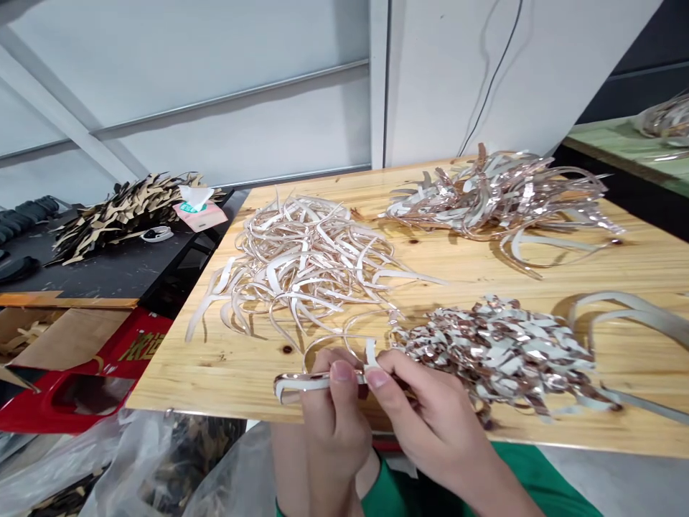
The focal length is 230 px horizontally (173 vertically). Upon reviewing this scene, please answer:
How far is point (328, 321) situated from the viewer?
0.335 metres

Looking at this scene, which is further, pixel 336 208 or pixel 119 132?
pixel 119 132

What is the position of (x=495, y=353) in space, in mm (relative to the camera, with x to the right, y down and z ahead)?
(122, 106, 215)

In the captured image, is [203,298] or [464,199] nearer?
[203,298]

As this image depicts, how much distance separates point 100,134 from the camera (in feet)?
1.937

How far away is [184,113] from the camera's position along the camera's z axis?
0.603 metres

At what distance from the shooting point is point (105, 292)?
1.273ft

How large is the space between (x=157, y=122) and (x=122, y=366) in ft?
3.136

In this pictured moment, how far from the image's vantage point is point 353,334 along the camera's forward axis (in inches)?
12.31

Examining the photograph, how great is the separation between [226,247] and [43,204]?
42.94 inches

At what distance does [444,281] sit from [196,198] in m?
0.588

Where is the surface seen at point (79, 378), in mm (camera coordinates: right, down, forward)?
(-1179, 724, 809)

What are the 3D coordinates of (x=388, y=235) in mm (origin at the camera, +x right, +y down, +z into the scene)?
(83, -62, 480)

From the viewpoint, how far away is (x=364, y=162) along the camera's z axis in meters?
0.754

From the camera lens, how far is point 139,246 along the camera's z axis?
514 millimetres

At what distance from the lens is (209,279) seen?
413 mm

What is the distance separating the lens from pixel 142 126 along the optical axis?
604mm

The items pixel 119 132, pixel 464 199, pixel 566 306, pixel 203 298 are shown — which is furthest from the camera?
pixel 119 132

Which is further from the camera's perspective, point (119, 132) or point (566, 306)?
point (119, 132)

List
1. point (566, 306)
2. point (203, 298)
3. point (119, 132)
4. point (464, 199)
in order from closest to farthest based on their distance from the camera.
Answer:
point (566, 306), point (203, 298), point (464, 199), point (119, 132)

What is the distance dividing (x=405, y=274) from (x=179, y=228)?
597 mm

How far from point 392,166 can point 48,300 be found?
1009 millimetres

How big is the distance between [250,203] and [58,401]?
1.496 meters
